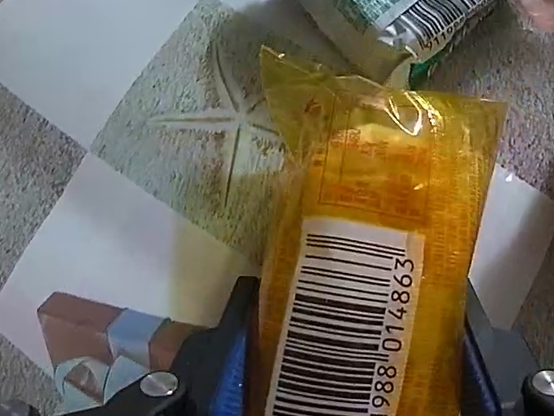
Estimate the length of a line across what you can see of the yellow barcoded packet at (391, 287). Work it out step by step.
True span ≈ 4.0 cm
Endpoints: (263, 276), (465, 294)
Span in the image = √((465 − 263)² + (294 − 276)²) = 203 px
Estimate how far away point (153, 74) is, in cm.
14.0
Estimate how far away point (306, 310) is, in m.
0.089
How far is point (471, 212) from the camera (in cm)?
9.9
